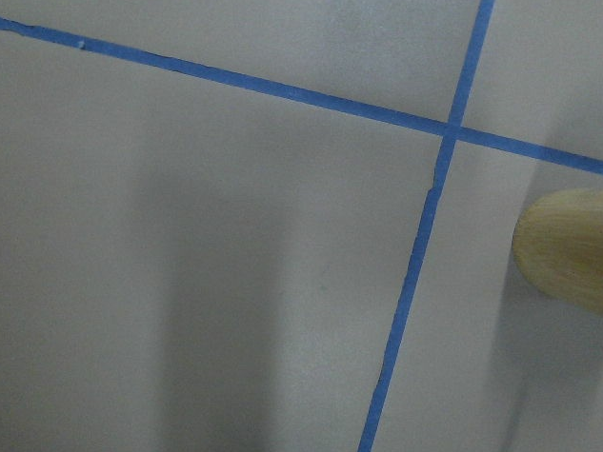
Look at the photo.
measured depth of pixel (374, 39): 0.327 meters.
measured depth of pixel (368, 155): 0.334 meters.
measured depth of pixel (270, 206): 0.339 meters.
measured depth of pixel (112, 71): 0.336 meters.
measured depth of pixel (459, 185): 0.333 meters.
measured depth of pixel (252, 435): 0.353 meters.
